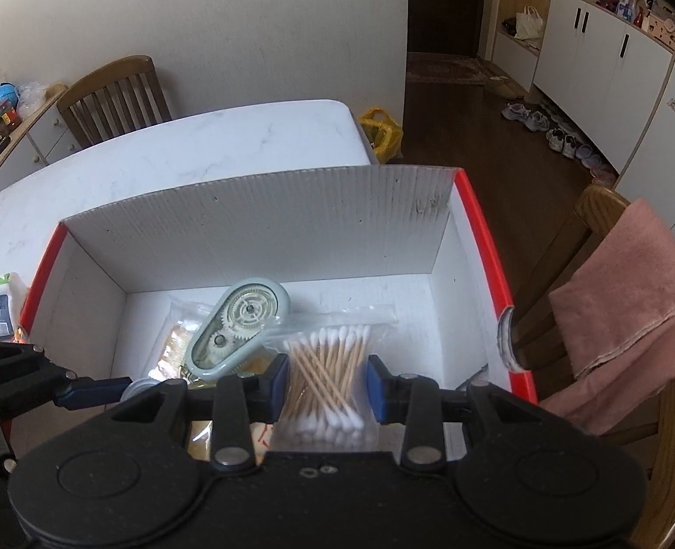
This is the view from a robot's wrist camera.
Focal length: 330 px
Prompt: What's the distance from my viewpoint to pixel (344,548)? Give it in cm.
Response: 3.4 centimeters

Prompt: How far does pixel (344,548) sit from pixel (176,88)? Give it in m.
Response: 1.291 meters

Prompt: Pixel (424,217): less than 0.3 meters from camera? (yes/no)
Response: Yes

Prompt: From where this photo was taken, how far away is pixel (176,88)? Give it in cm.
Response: 93.6 centimeters

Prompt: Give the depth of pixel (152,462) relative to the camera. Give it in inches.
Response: 1.8 inches

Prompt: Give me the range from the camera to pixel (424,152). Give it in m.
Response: 1.512 meters

